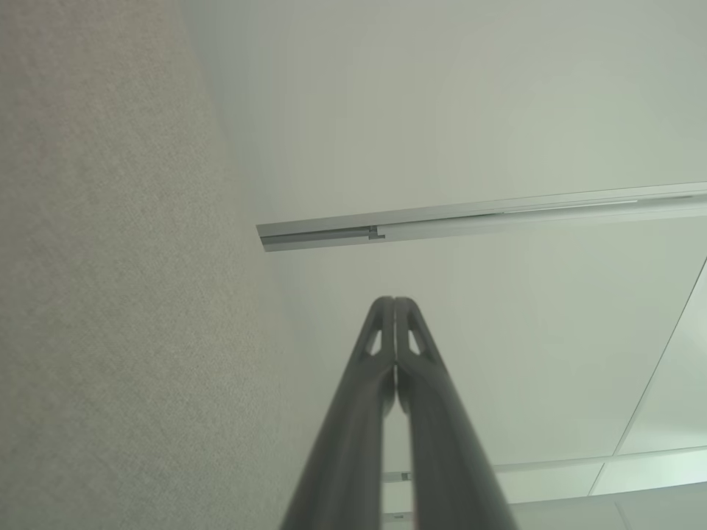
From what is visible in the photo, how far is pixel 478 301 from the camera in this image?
84.5 cm

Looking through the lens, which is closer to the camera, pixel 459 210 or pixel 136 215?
pixel 136 215

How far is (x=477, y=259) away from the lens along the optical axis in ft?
2.573

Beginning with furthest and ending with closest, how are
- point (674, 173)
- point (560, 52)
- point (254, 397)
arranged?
1. point (674, 173)
2. point (560, 52)
3. point (254, 397)

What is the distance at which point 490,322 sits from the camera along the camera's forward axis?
877 mm

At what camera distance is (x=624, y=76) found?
56.7 centimetres

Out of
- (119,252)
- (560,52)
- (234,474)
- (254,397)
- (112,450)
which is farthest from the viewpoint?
(560,52)

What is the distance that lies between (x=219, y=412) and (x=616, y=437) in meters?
1.411

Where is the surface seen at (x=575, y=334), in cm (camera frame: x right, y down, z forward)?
(59.0, 18.5, 88.2)

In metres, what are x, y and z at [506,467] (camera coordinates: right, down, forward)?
(0.556, 0.744, 1.217)

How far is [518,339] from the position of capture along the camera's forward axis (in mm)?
902

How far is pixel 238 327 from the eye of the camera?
0.337 metres

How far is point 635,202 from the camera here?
0.681 metres

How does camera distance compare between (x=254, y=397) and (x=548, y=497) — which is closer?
(x=254, y=397)

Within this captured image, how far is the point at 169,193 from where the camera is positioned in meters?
0.265

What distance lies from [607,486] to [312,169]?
162.4 cm

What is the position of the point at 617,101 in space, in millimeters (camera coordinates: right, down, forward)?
(468, -294, 589)

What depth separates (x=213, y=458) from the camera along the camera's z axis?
0.878 feet

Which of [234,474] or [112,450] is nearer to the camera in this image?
[112,450]

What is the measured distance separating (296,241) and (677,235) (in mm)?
849

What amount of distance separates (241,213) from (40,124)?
0.218 m

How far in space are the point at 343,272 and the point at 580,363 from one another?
0.723 metres

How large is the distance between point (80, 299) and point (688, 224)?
101.9 cm
